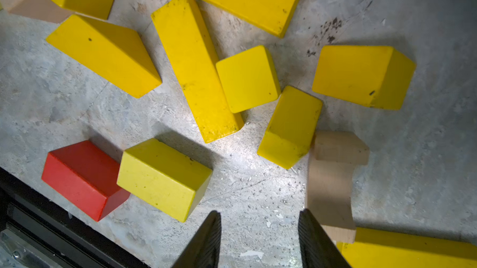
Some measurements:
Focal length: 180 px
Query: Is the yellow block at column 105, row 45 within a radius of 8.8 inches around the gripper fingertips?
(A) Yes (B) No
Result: (A) Yes
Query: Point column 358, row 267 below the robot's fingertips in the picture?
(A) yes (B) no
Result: (A) yes
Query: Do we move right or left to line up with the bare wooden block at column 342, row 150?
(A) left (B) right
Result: (B) right
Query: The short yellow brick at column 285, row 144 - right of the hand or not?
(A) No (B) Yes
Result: (B) Yes
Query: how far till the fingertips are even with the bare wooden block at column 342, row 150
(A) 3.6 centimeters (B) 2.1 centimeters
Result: (B) 2.1 centimeters
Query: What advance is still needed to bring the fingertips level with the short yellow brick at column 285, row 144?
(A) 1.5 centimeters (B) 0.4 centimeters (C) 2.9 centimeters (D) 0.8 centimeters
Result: (C) 2.9 centimeters
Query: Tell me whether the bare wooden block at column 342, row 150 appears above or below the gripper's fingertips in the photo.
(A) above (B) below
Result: (A) above
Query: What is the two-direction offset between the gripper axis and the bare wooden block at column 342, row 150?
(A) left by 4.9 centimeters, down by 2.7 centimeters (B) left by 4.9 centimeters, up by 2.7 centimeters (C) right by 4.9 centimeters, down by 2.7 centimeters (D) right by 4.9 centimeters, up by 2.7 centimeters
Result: (D) right by 4.9 centimeters, up by 2.7 centimeters
